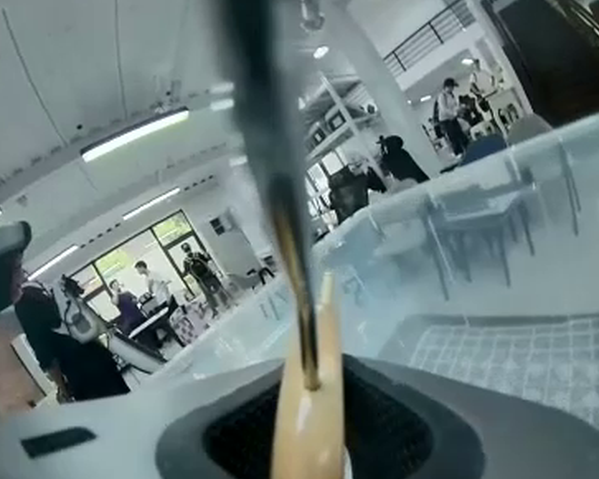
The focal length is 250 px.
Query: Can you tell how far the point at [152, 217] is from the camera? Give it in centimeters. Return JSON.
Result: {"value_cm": 545.7}
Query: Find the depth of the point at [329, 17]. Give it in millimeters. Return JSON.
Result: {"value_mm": 2018}
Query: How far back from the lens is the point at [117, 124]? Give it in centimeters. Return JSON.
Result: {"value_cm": 232.4}
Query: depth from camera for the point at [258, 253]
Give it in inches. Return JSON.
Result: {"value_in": 241.7}
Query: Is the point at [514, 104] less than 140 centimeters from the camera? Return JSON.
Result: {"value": false}
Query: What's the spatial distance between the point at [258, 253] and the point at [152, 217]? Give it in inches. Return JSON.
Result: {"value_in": 104.6}
